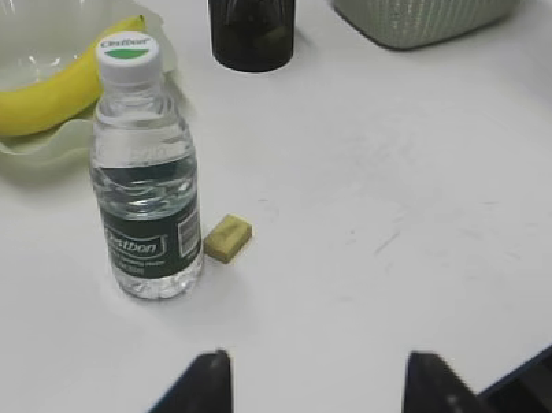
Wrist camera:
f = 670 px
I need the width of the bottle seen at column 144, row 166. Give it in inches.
2.2 in
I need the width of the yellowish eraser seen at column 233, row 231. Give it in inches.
0.9 in
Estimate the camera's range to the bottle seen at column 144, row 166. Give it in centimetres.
35.5 cm
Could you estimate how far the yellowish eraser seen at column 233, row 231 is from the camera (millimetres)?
458 mm
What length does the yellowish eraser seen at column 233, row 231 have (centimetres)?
3.3 cm
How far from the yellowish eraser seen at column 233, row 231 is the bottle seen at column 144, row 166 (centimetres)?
11.5 cm
